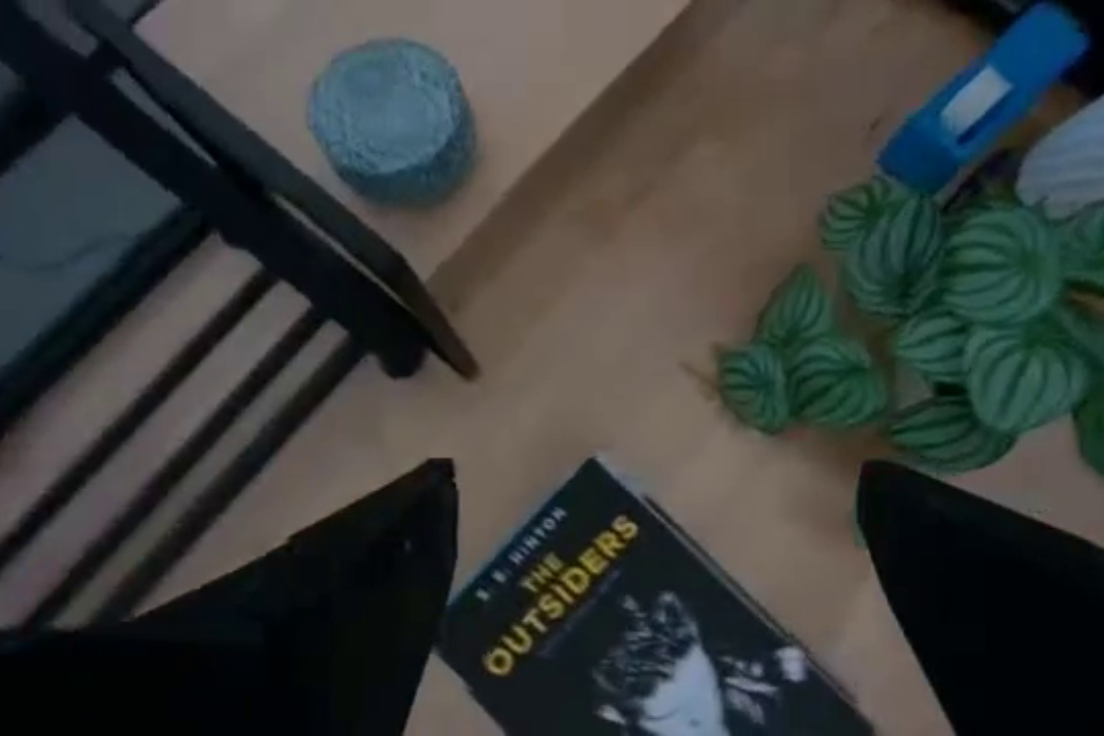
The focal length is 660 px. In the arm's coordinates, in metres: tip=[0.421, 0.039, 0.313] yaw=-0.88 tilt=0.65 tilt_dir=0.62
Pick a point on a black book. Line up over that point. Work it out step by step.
Black book: pixel (624, 634)
Where the gripper would land: (588, 555)
Error right in the image ≈ 0.020 m
Error up in the image ≈ -0.043 m
Image right, in the arm's axes = (cos(yaw), sin(yaw)) = (cos(-0.88), sin(-0.88)) = (0.637, -0.771)
Image up, in the arm's axes = (-sin(yaw), cos(yaw)) = (0.771, 0.637)
Move = error right × image right + error up × image up = 0.020 × (0.637, -0.771) + (-0.043) × (0.771, 0.637) = (-0.020, -0.043) m
Target = tip + move = (0.421, 0.039) + (-0.020, -0.043) = (0.401, -0.004) m
Length of the move = √((-0.020)² + (-0.043)²) = 0.047 m
Lined up already (within 0.02 m)? 0.047 ≥ 0.02, so no
